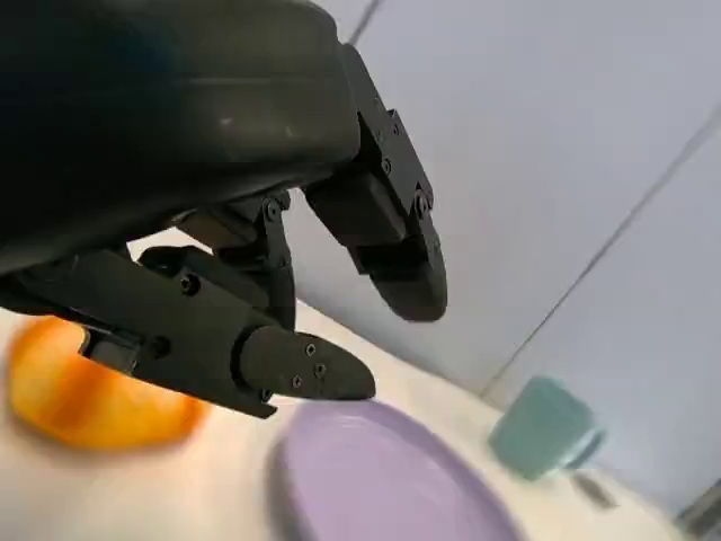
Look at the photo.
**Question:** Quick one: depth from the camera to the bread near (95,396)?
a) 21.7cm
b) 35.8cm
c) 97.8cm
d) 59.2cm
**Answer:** a

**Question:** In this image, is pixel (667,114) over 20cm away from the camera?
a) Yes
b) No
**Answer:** a

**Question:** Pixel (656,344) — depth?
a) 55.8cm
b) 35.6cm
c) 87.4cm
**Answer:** a

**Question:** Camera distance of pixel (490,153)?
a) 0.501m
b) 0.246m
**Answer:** a

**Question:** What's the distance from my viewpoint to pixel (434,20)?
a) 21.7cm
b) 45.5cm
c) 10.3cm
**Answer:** b

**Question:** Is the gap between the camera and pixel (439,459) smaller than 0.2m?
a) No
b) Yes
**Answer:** a

